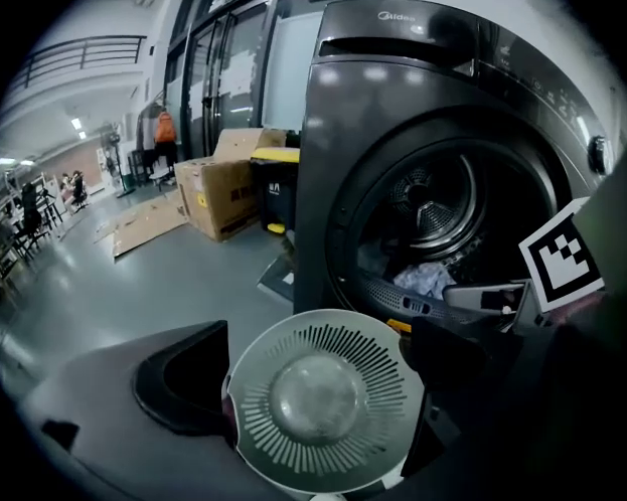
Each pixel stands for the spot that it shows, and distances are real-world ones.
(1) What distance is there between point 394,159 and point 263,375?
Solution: 0.50 m
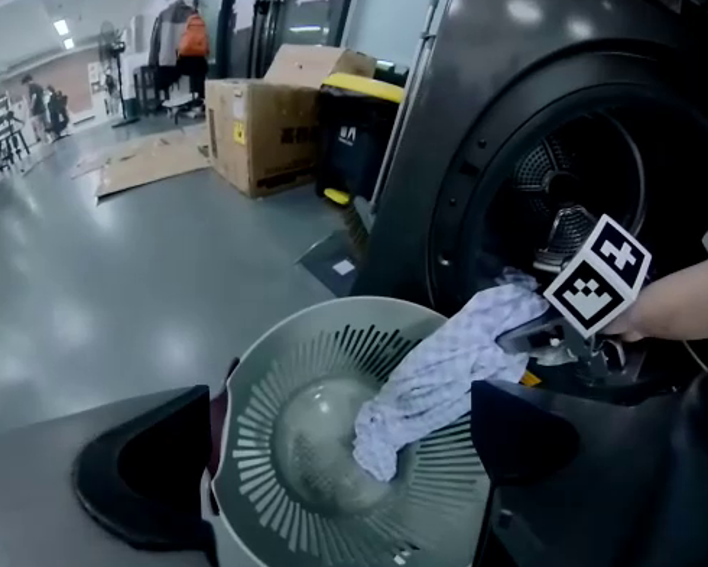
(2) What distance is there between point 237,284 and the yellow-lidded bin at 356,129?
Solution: 0.69 m
